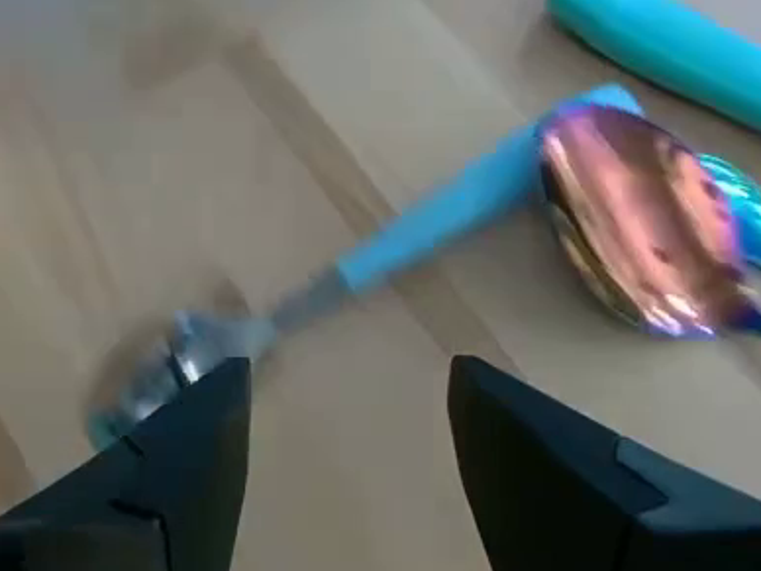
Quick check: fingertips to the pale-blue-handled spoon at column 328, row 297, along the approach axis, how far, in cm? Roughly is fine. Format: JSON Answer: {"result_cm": 6}
